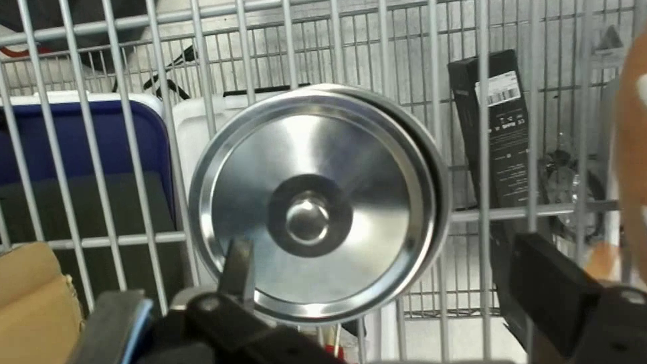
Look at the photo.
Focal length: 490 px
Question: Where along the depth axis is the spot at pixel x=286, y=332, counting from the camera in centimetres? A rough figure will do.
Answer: 9 cm

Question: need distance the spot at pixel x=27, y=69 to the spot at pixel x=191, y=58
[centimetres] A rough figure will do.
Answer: 30 cm

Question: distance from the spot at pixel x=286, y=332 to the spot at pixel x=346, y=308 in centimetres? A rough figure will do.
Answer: 13 cm

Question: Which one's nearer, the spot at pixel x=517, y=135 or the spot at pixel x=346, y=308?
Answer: the spot at pixel x=346, y=308

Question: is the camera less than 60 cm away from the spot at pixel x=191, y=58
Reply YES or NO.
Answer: NO

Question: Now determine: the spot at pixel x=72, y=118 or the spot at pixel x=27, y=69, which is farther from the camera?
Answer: the spot at pixel x=27, y=69

